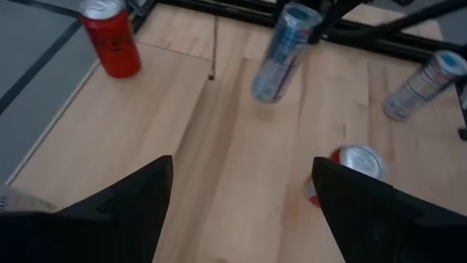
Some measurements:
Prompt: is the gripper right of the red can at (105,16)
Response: Yes.

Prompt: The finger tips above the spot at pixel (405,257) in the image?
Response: Yes.

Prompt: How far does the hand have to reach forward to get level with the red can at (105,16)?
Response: Around 28.0 cm.

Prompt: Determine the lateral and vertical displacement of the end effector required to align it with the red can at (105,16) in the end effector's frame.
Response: Left by 18.0 cm; up by 8.2 cm.

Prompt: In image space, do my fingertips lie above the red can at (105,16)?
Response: No.

